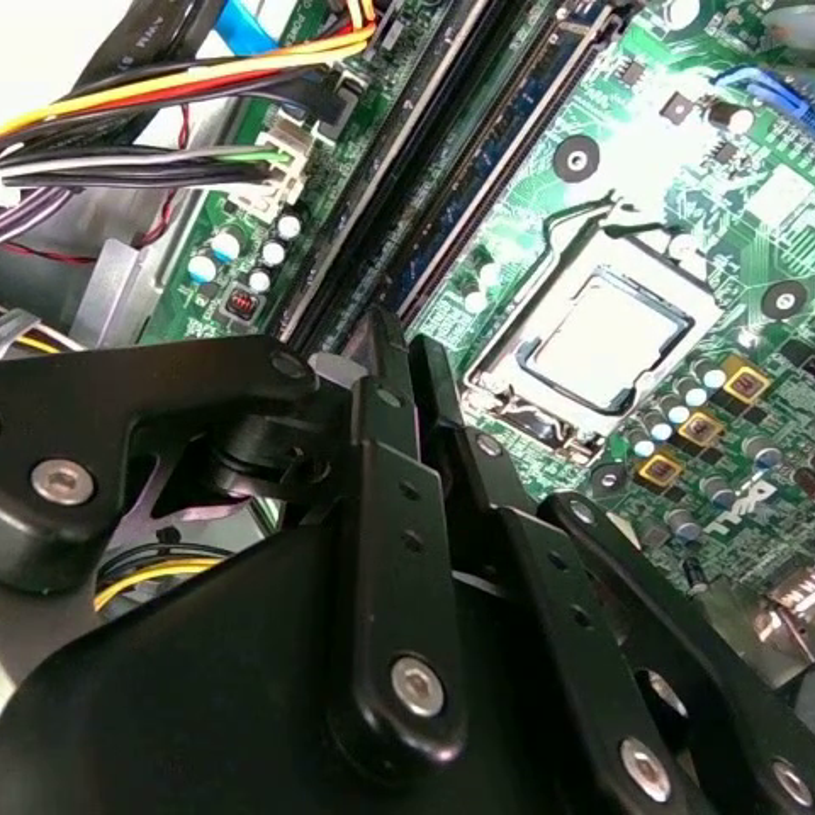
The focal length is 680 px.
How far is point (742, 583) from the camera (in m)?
0.245
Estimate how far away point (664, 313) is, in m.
0.189
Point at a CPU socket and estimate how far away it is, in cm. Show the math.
Pixel: (605, 318)
Edge pixels: (541, 440), (658, 226)
Size in pixels = √((658 - 541)² + (440 - 226)²) = 244 px
True size ≈ 7.2 cm
Distance = focal length · true size / size in pixels = 680 · 7.2 / 244 = 20.1 cm
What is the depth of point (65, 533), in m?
0.068
